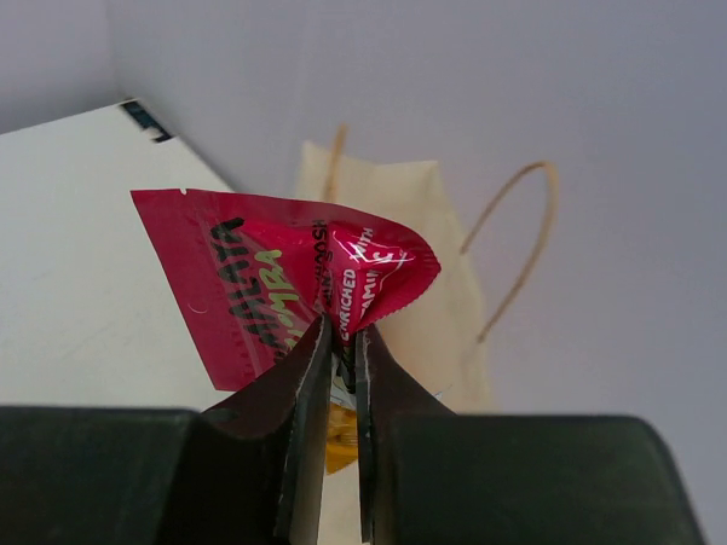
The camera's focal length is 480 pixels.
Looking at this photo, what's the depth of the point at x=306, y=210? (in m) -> 0.133 meters
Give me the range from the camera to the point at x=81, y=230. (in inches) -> 24.9 inches
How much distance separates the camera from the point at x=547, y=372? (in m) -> 0.510 meters
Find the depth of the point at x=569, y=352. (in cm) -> 47.7 centimeters
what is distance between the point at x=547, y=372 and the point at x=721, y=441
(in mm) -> 159 millimeters
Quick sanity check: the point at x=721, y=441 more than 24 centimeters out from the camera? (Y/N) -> Y
